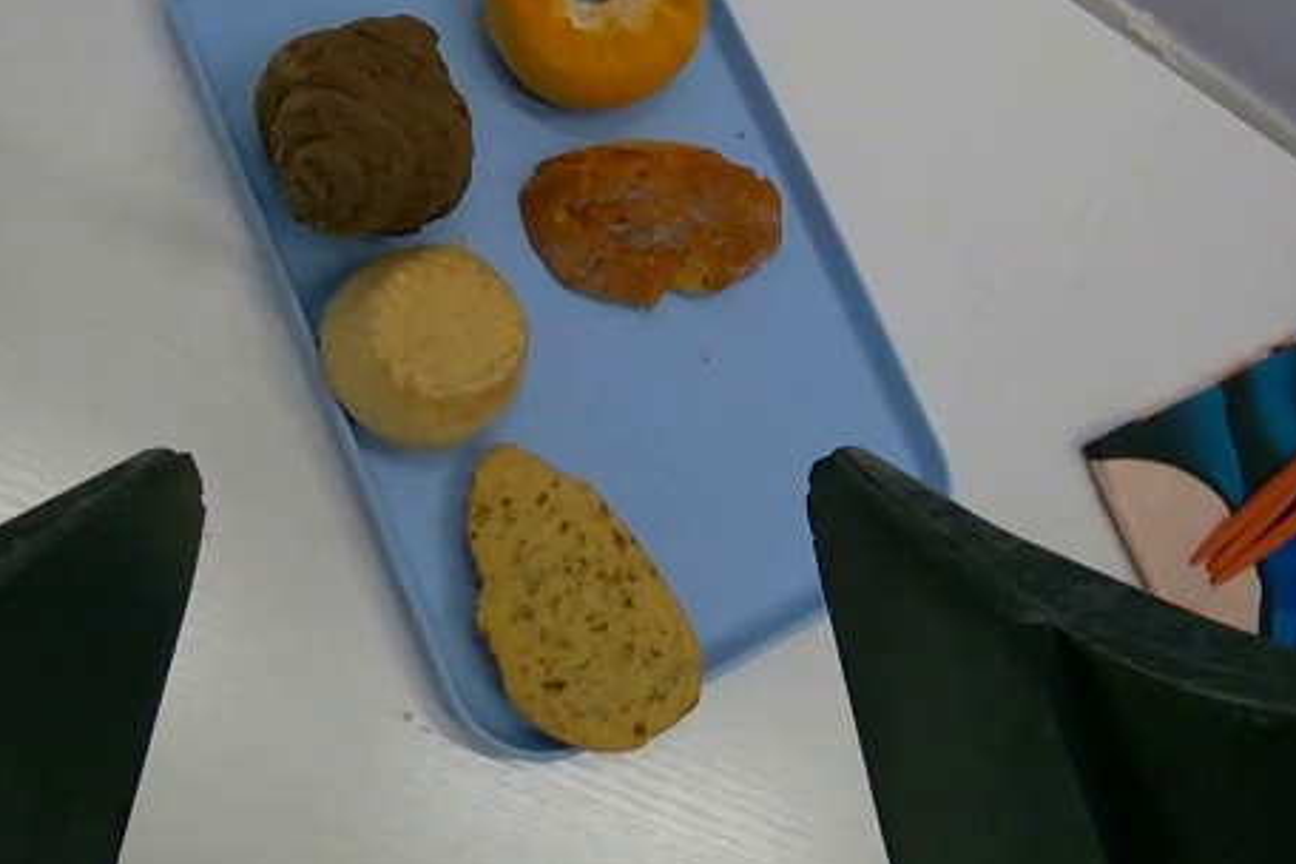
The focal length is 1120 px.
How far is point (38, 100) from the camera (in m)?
0.351
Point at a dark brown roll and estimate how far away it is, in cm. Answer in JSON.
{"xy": [365, 123], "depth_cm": 32.0}
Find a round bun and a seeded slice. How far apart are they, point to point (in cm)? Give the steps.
Round bun: pixel (422, 345), depth ~ 33.3 cm
Seeded slice: pixel (584, 601), depth ~ 34.5 cm
Gap across the image ~ 9.3 cm
Depth gap = 34.5 - 33.3 = 1.2 cm
Distance = sqrt(gap across the image**2 + depth gap**2) = sqrt(9.3**2 + 1.2**2) = 9.4 cm
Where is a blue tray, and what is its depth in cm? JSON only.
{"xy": [768, 424], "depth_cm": 41.7}
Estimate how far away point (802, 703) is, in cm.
39.0
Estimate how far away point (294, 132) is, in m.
0.319
